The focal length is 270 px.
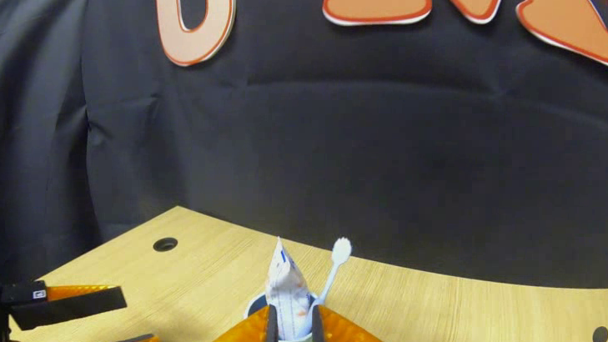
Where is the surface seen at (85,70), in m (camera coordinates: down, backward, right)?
(-0.352, -0.520, -0.611)

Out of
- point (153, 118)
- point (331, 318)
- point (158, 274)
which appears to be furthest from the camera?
point (153, 118)

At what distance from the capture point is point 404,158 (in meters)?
0.310

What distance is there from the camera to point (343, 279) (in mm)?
363

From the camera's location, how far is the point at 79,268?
0.384m

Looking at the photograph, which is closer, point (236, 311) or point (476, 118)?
point (476, 118)

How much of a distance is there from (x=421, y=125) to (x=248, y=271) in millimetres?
365

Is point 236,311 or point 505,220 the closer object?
point 505,220

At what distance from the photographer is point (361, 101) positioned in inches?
12.05

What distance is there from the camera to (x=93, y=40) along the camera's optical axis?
0.485m

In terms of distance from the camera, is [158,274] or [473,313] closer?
[473,313]

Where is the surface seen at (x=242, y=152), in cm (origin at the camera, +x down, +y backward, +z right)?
(-3.8, -45.7, -10.7)

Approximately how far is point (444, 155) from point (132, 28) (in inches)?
28.75

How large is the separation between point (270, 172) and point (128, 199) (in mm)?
506

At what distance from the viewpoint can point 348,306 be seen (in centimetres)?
30.7

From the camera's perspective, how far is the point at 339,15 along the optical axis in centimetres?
26.1

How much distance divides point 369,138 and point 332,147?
0.184ft

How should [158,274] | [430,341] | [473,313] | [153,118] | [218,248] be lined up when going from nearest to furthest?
[430,341], [473,313], [158,274], [218,248], [153,118]

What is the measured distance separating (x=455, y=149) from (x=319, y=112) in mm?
178

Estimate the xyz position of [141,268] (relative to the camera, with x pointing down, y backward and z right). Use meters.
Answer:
(0.203, -0.407, -0.308)

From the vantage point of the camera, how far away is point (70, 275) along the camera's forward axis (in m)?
0.353

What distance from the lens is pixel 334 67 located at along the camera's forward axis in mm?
302

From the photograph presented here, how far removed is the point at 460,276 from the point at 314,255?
0.252 meters
